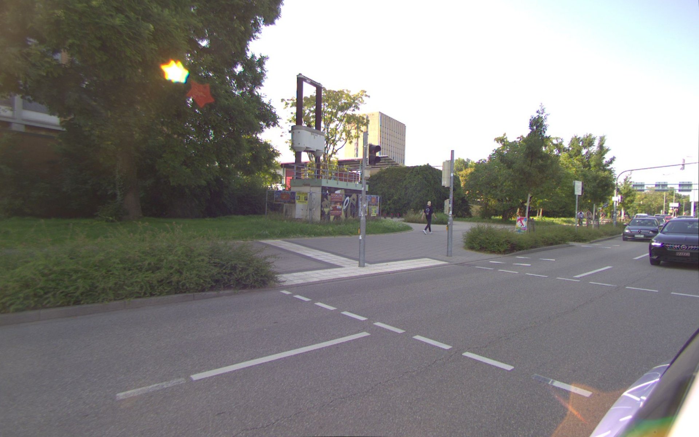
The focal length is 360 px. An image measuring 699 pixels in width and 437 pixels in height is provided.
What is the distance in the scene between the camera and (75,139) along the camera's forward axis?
11.2m

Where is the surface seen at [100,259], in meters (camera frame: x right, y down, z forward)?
(-4.01, 0.71, 5.93)

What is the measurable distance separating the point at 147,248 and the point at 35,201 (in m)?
17.7

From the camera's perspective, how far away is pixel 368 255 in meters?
11.4

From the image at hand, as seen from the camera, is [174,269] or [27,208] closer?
[174,269]

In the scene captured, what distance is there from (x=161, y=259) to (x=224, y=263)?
108cm

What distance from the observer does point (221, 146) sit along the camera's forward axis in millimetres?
13599

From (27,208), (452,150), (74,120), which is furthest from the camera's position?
(27,208)

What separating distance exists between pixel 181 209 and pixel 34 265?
1720 cm

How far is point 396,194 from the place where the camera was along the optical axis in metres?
42.0

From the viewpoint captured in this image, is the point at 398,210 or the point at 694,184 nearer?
the point at 398,210

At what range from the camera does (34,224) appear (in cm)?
1419

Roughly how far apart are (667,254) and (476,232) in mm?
5711

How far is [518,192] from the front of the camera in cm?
3276

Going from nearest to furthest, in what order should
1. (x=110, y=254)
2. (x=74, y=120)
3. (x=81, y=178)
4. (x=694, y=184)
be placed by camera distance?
1. (x=110, y=254)
2. (x=74, y=120)
3. (x=81, y=178)
4. (x=694, y=184)

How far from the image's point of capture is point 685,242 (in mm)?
10324

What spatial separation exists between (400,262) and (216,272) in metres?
5.35

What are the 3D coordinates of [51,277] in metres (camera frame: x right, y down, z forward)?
(-4.26, 0.88, 5.26)

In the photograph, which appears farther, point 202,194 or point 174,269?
point 202,194

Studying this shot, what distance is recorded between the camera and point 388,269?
30.6ft

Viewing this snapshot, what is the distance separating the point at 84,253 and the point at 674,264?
14.9 m

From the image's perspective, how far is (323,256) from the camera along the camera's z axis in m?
10.8

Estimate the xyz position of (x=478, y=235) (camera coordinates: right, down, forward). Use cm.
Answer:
(529, 82, 1431)
